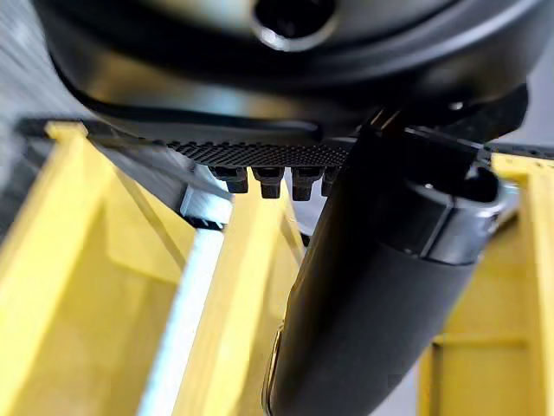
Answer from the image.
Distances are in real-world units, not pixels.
the point at x=375, y=281 / the point at x=31, y=117 distance ... 0.759 meters
nearer of the point at x=158, y=381 and the point at x=28, y=297 ... The point at x=28, y=297
distant one of the point at x=375, y=281, the point at x=31, y=117 ... The point at x=31, y=117
farther one between the point at x=294, y=357 and the point at x=9, y=198 ... The point at x=9, y=198
